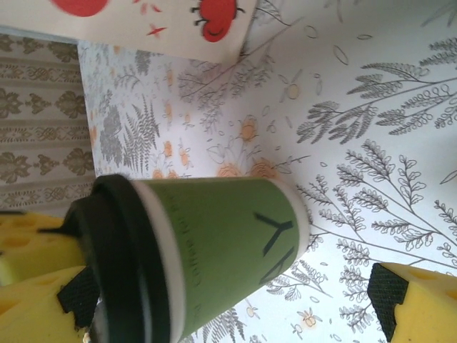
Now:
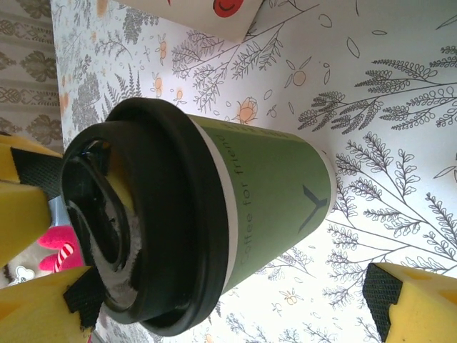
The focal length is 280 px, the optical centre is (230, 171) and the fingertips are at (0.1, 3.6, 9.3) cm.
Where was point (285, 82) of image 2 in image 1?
[280, 97]
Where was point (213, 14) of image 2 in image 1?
[202, 41]
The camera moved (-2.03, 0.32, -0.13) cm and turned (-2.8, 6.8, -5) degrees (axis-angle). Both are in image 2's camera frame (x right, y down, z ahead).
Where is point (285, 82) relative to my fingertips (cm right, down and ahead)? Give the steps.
Match in image 1: (280, 97)
Lens distortion: small
With the camera's turn undone = (280, 97) rotated by (2.8, -6.8, 5) degrees = (254, 87)
Disparity in x = 254 - 285 = -31 px
Pixels from centre = 254 - 230 = 24 px
Depth = (focal length * move right - pixels from centre * move ahead) / disparity = (280 * (-2.03) - 24 * (-0.13)) / (-31) = (-568.4 - (-3.12)) / (-31) = -565.28 / (-31) = 18.2 cm
Right of the camera = (x - centre x) * depth / focal length = (285 - 230) * 18.2 / 280 = 3.6 cm
Down from the camera = (y - centre y) * depth / focal length = (82 - 171) * 18.2 / 280 = -5.8 cm
From the fingertips = (right, down, depth) - fingertips = (3.6, -5.8, 18.2) - (0.1, 3.6, 9.3) = (3.5, -9.4, 8.9) cm
Between the fingers? no
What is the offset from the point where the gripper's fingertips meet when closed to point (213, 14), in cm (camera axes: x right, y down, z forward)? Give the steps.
Match in image 1: (202, 41)
Lens distortion: small
With the camera's turn undone = (202, 41) rotated by (2.8, -6.8, 5) degrees = (179, 18)
Disparity in x = 179 - 213 = -34 px
Pixels from centre = 179 - 230 = -51 px
Depth = (focal length * move right - pixels from centre * move ahead) / disparity = (280 * (-2.03) - (-51) * (-0.13)) / (-34) = (-568.4 - 6.63) / (-34) = -575.03 / (-34) = 16.9 cm
Right of the camera = (x - centre x) * depth / focal length = (213 - 230) * 16.9 / 280 = -1.0 cm
Down from the camera = (y - centre y) * depth / focal length = (14 - 171) * 16.9 / 280 = -9.5 cm
From the fingertips = (right, down, depth) - fingertips = (-1.0, -9.5, 16.9) - (0.1, 3.6, 9.3) = (-1.1, -13.1, 7.6) cm
Between the fingers? no
